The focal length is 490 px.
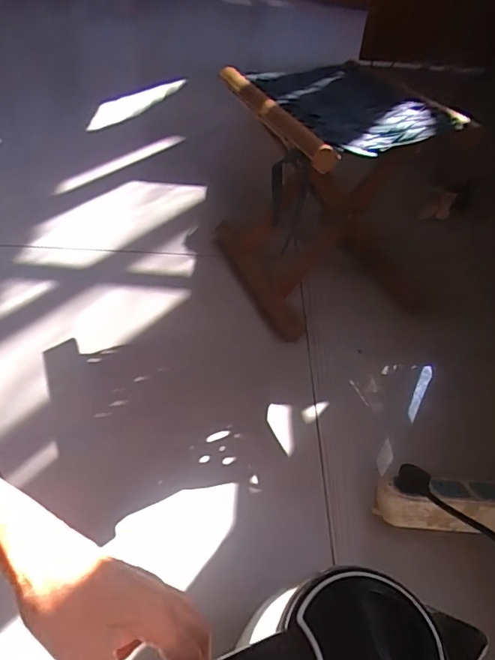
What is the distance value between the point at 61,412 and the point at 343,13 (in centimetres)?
246.2

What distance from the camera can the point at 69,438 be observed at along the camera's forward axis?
0.598 metres

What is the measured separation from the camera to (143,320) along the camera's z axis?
30.25 inches

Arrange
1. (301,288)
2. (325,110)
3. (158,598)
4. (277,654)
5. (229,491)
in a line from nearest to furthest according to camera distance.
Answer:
(277,654) < (158,598) < (229,491) < (325,110) < (301,288)

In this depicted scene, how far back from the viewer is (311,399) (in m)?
0.657

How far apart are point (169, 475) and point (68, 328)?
11.56 inches

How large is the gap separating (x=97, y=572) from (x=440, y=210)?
3.107 ft

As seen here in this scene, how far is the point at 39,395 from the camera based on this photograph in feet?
2.116

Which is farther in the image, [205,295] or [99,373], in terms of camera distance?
[205,295]

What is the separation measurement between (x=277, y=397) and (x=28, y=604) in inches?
16.54

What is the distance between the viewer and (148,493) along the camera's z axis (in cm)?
54.9

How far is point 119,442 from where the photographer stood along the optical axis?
1.974ft

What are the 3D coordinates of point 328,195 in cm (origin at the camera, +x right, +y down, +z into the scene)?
(11.7, -19.3, 70.8)

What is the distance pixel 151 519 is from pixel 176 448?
0.092m

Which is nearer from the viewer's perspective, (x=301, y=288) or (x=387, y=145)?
(x=387, y=145)

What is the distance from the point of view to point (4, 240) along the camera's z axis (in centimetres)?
92.7

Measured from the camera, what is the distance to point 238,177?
120.0 centimetres

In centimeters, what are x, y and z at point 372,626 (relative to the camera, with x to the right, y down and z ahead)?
(7.1, 16.9, 28.1)

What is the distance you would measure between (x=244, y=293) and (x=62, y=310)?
28.4 centimetres

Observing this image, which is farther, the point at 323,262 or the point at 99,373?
the point at 323,262

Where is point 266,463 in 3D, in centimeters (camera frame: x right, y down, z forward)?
(2.3, 15.9, 58.7)

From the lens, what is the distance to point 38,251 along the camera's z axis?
88.1 cm

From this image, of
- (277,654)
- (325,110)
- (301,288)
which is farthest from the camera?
(301,288)
